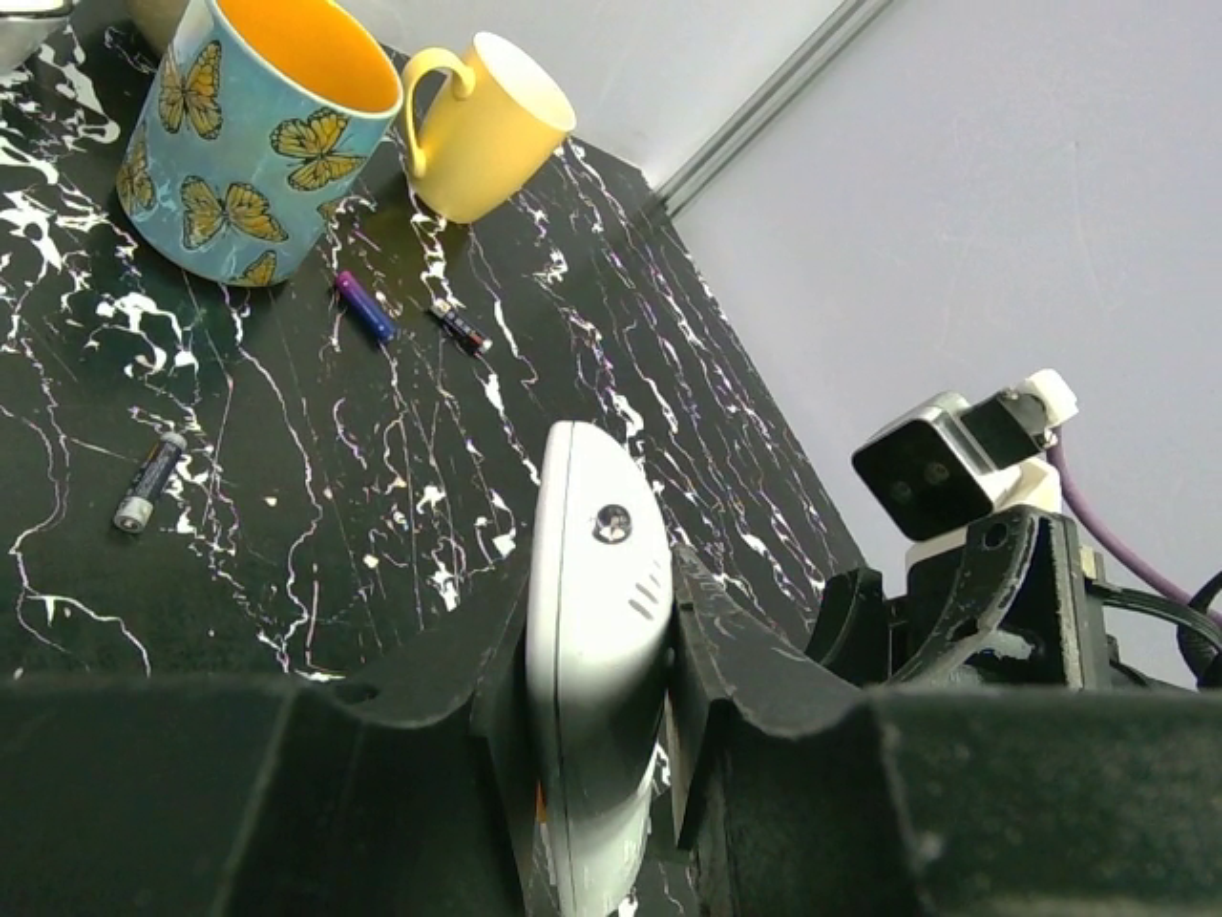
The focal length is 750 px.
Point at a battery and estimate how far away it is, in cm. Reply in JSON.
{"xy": [134, 511], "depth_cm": 26.2}
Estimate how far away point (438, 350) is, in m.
0.437
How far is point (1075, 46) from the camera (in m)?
0.649
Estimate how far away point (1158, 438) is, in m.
0.612
